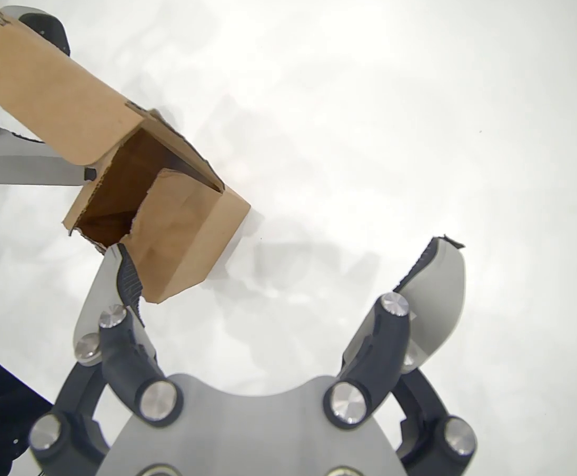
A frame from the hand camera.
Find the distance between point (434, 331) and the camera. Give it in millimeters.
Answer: roughly 74 mm
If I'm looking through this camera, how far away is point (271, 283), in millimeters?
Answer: roughly 216 mm
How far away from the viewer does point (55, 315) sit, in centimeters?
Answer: roughly 22.8 cm
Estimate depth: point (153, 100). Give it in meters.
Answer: roughly 0.216 m
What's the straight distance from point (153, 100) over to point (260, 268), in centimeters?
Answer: roughly 18.6 cm
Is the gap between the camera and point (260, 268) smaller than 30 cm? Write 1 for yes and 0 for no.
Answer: 1
